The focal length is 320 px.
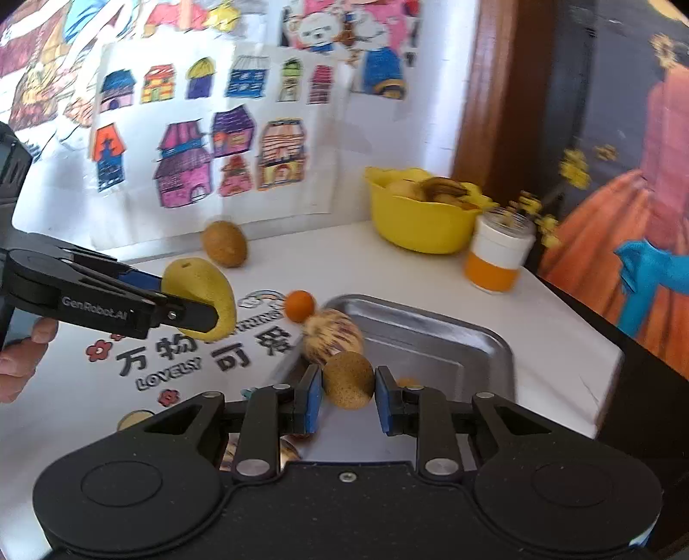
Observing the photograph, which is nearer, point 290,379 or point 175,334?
point 290,379

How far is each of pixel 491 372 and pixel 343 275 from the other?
0.684 feet

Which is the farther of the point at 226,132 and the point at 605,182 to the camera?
the point at 605,182

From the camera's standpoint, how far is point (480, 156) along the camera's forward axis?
1.556 ft

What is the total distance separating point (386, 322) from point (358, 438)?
138mm

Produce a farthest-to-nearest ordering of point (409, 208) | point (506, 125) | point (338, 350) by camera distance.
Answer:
point (506, 125) → point (409, 208) → point (338, 350)

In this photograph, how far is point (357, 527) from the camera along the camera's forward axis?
0.137 feet

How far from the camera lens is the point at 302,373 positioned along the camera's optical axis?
255 mm

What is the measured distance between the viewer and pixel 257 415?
0.077m

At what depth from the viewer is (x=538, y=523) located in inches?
1.43

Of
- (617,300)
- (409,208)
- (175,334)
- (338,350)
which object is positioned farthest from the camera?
(617,300)

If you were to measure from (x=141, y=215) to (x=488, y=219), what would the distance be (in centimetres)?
42.2

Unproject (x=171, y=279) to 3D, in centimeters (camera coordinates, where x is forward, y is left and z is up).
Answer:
(20.0, 12.3, 1.2)

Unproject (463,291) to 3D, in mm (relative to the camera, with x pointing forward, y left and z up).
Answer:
(398, -148, 8)

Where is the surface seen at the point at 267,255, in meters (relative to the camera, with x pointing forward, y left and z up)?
(0.412, 0.107, 0.055)

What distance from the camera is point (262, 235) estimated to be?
0.443m

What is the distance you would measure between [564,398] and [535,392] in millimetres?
37

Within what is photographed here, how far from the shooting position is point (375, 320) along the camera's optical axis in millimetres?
329

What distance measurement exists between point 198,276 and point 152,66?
0.841ft

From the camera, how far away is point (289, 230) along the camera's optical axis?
0.467m

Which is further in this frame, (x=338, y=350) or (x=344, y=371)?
(x=338, y=350)

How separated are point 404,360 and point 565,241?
0.540m

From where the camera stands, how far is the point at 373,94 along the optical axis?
1.392 ft
